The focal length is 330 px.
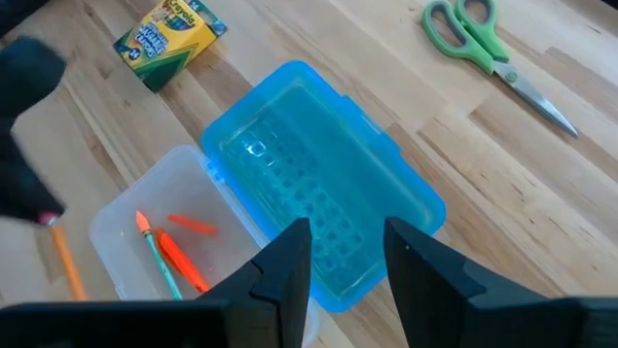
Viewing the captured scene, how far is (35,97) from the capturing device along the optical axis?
0.215m

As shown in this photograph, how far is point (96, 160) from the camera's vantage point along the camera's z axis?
39.7 centimetres

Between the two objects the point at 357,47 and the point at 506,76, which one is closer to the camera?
the point at 506,76

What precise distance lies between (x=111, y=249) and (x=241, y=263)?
148 millimetres

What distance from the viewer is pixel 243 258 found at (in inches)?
12.85

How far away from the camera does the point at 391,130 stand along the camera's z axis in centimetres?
33.6

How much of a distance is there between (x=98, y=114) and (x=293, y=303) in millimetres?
439

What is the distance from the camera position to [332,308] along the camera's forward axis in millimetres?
282

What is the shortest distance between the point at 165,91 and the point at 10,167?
0.218 meters

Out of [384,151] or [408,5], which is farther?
[408,5]

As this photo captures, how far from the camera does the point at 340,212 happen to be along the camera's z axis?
0.321m

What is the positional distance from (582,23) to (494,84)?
4.37 inches

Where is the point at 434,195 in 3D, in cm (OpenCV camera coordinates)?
(11.0, 1.8, 28.8)

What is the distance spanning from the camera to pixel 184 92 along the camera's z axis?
39.8cm

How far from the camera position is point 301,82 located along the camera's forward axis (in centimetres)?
36.1

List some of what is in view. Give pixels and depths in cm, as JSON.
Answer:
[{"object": "slim green pencil", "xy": [161, 268], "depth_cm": 34.0}, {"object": "translucent teal lid", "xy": [319, 188], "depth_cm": 33.1}]

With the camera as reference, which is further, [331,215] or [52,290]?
[52,290]

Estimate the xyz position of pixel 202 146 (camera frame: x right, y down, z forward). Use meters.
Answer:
(-0.108, -0.028, 0.343)
